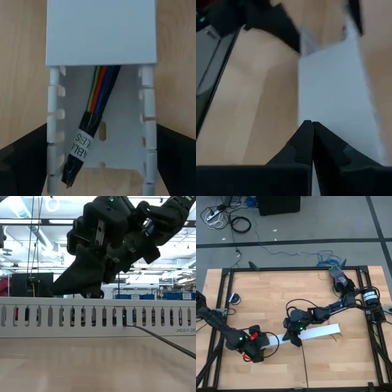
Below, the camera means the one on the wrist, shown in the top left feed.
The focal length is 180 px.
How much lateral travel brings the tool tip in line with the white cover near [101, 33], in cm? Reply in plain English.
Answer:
0.3 centimetres to the left, more or less.
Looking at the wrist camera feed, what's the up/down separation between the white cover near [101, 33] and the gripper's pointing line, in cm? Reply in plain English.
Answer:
Moving 5.6 centimetres up aligns it.
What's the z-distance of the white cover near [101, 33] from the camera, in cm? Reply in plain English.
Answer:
The white cover near [101, 33] sits about 8.5 centimetres away.
